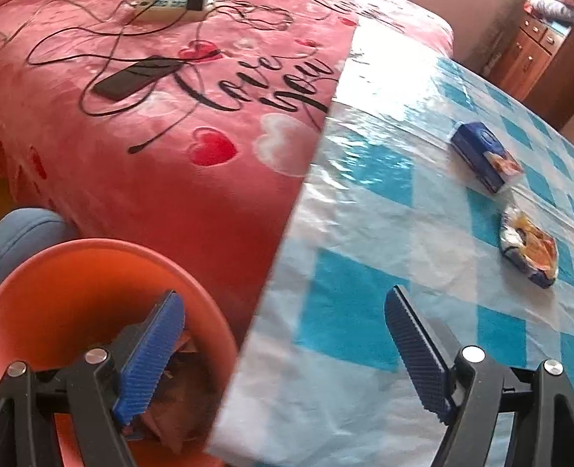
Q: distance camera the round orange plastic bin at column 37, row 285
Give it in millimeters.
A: around 184 millimeters
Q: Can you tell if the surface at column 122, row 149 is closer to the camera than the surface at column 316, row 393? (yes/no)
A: no
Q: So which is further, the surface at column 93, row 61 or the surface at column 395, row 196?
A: the surface at column 93, row 61
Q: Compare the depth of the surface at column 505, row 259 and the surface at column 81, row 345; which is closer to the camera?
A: the surface at column 505, row 259
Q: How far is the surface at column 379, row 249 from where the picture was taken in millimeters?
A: around 175 millimeters
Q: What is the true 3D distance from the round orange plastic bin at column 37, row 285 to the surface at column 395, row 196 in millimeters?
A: around 282 millimeters
